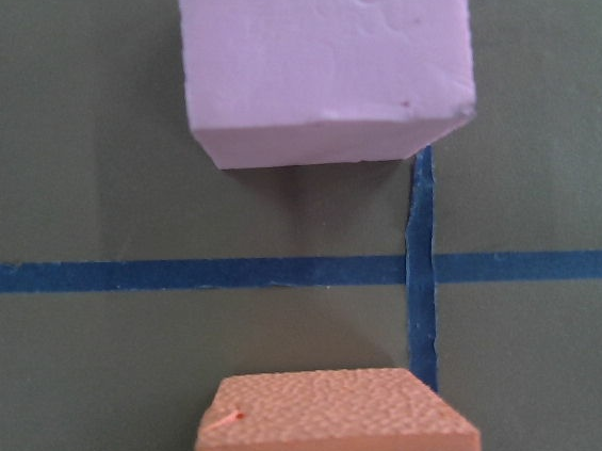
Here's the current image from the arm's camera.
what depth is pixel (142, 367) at Roughly 160 millimetres
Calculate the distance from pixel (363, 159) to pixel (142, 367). Roughly 99 millimetres
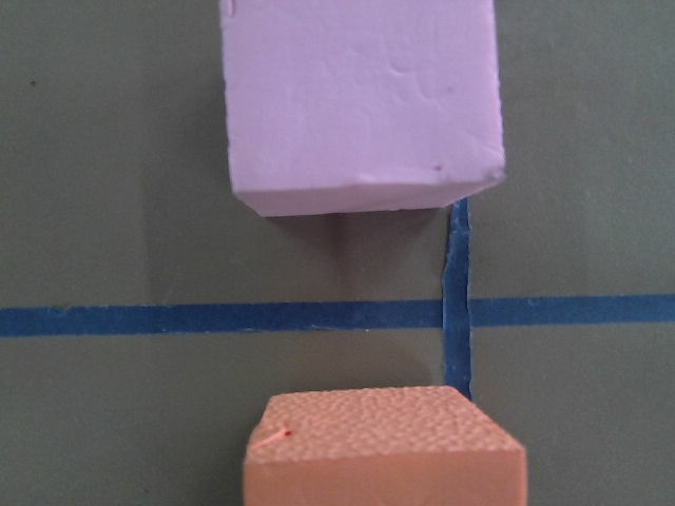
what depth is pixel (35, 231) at Roughly 164 millimetres
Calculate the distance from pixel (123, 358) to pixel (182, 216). Roughly 52 millimetres
